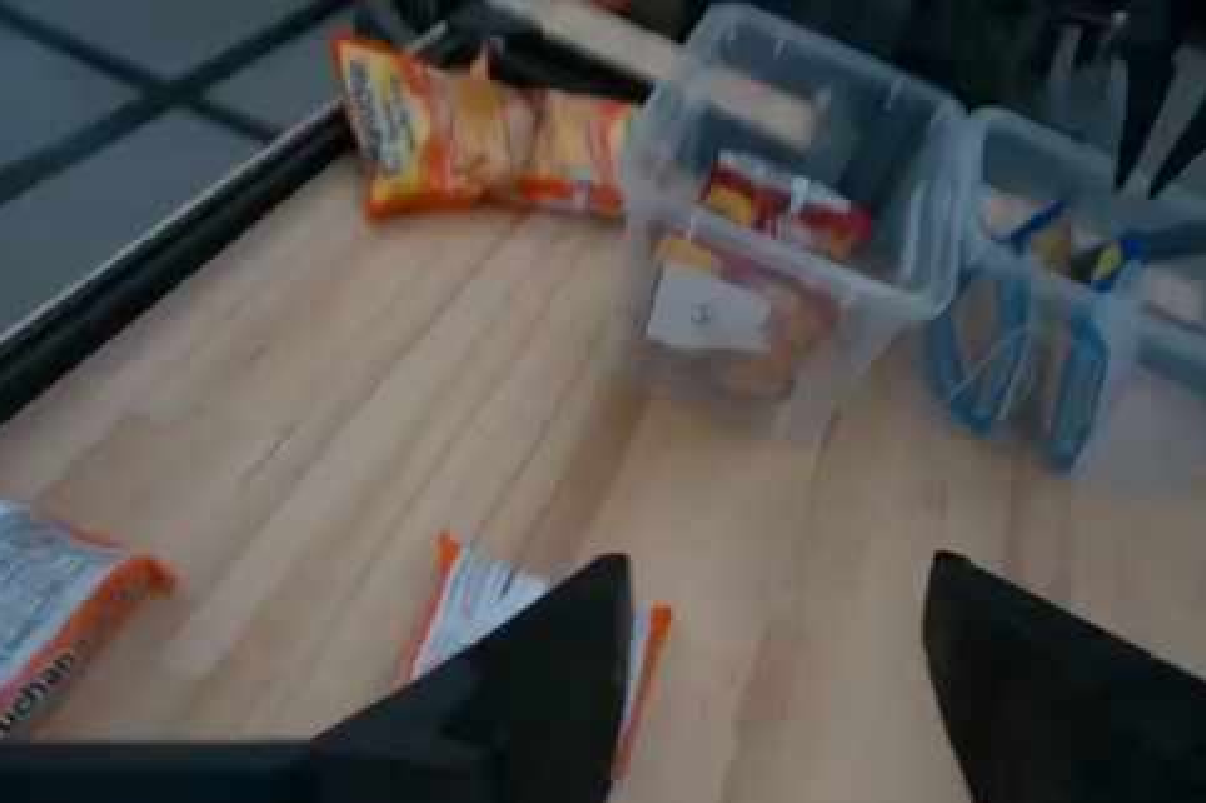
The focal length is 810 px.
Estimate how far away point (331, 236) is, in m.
0.53
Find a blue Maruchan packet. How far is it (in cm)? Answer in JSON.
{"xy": [1102, 341], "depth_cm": 49.8}
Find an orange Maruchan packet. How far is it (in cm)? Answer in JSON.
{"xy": [28, 589], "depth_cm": 32.1}
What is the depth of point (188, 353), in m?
0.44
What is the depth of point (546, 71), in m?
0.69
